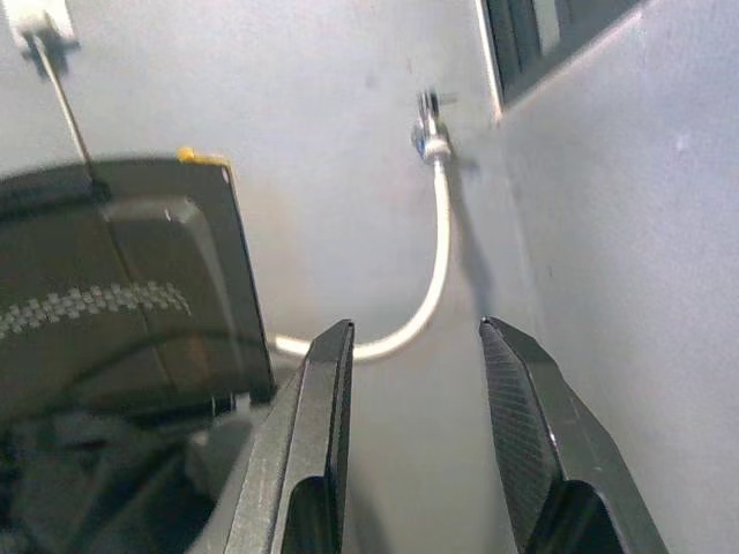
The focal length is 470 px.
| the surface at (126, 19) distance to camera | 602 mm |
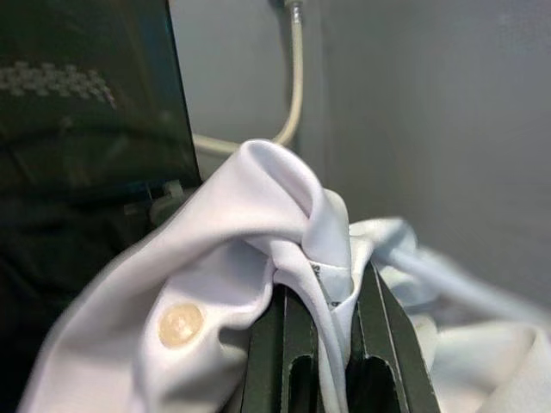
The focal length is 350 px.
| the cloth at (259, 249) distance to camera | 80 mm |
